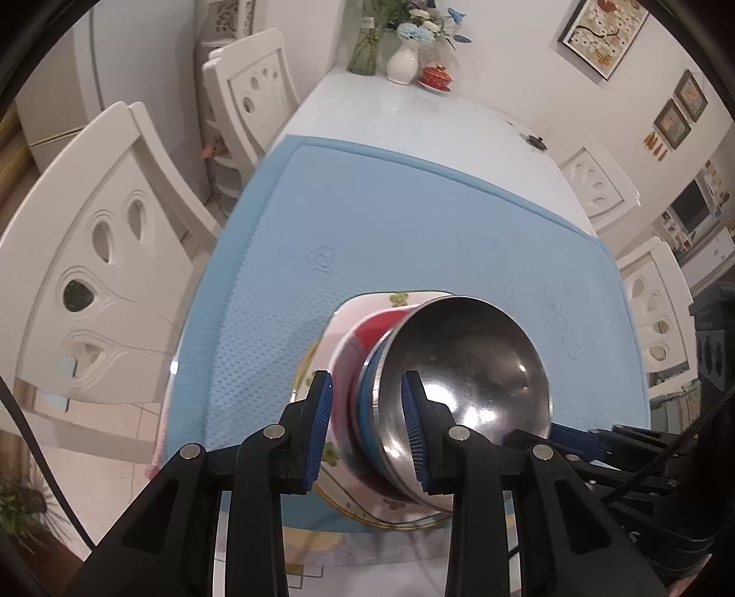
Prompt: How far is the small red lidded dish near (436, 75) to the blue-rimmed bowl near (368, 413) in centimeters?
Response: 94.0

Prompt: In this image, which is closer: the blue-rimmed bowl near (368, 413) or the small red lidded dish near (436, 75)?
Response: blue-rimmed bowl

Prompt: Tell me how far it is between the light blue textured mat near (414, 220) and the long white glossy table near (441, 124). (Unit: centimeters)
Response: 40.0

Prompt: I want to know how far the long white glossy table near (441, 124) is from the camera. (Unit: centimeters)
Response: 55.1

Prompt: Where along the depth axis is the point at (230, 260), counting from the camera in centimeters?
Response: 26.2

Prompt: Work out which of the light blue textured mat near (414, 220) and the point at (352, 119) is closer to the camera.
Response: light blue textured mat near (414, 220)

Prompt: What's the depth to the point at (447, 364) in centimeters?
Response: 15.7

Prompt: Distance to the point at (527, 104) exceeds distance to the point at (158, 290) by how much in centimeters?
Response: 42.1

